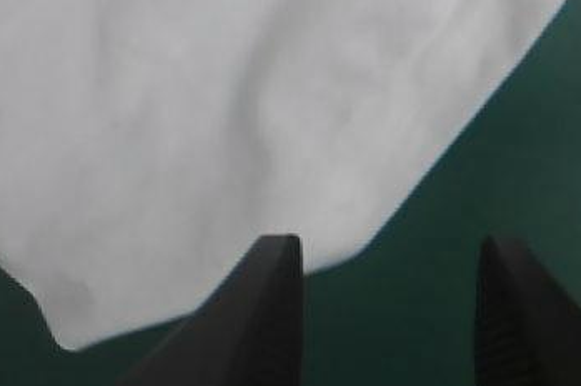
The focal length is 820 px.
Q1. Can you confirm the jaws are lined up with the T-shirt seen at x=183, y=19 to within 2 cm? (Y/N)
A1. N.

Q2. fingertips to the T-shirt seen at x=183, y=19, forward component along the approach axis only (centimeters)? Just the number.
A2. 13.2

